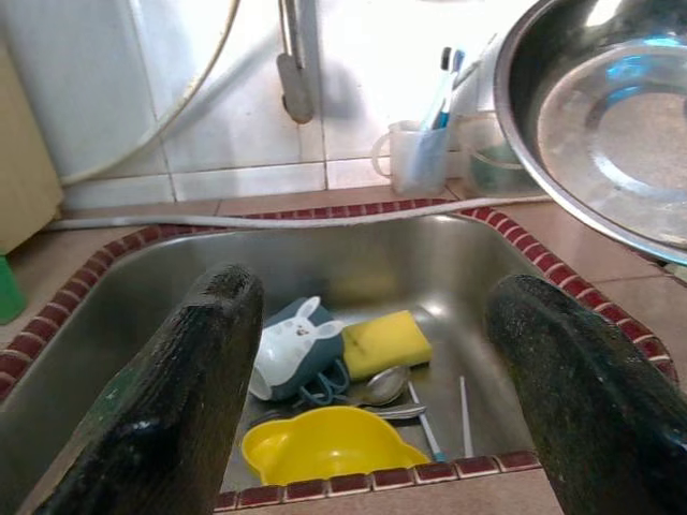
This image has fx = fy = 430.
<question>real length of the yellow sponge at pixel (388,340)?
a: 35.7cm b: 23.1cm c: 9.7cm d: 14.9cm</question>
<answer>c</answer>
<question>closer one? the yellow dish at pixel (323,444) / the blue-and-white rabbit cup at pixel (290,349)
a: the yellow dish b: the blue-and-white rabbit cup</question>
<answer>a</answer>
